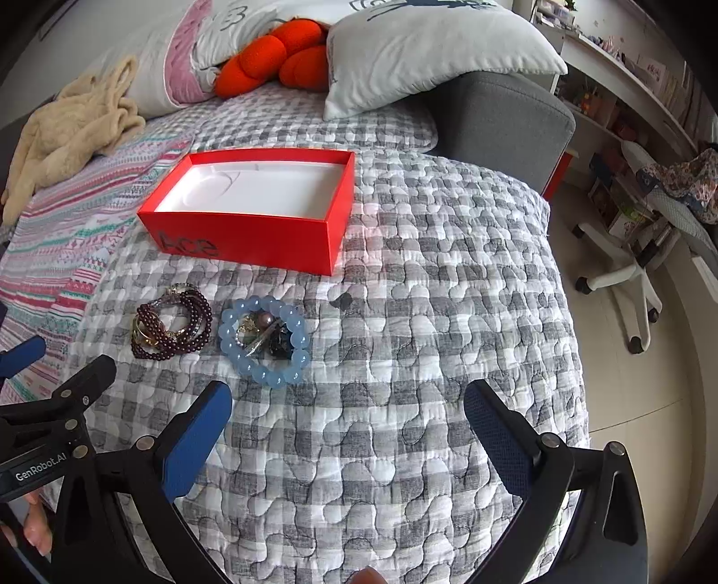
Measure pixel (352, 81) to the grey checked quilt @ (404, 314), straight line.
0.379 meters.
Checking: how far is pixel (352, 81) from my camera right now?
0.326 meters.
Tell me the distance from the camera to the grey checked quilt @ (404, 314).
0.195 meters.
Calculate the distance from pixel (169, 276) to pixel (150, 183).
0.306 meters.
